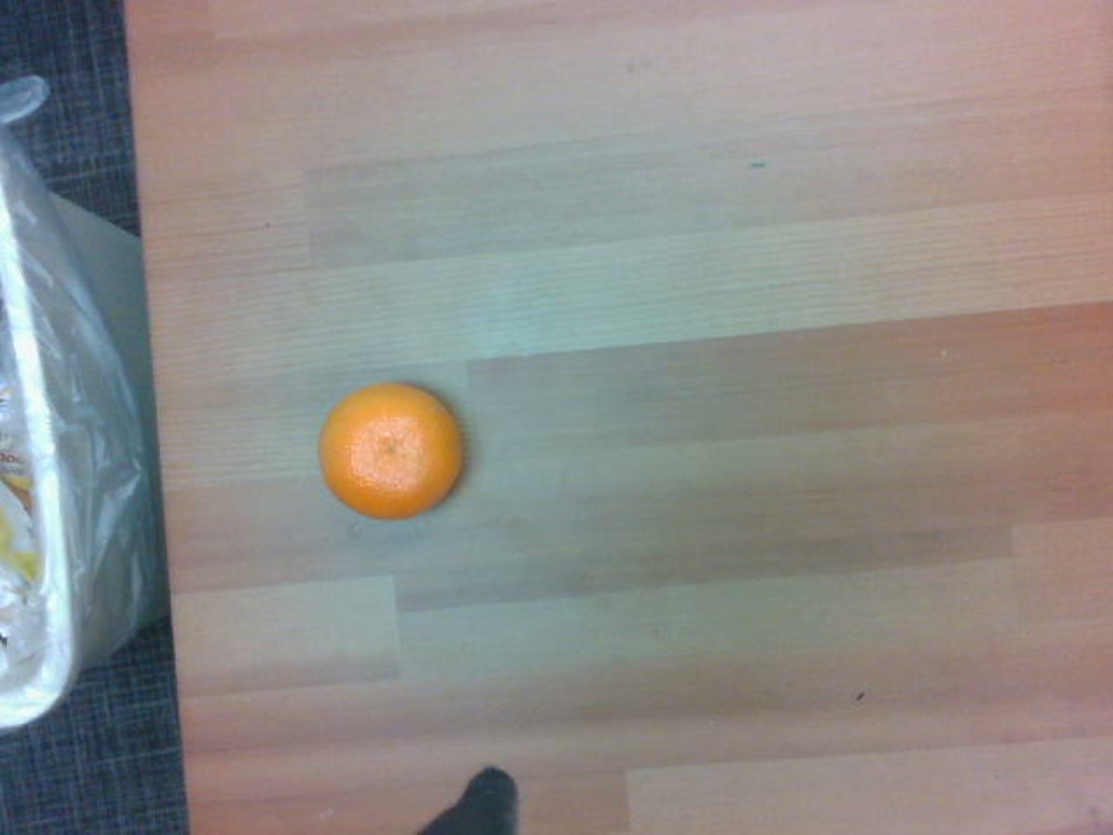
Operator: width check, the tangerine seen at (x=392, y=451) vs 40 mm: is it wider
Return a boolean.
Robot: true
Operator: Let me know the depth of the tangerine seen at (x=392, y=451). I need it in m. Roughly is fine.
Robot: 0.40 m or so.
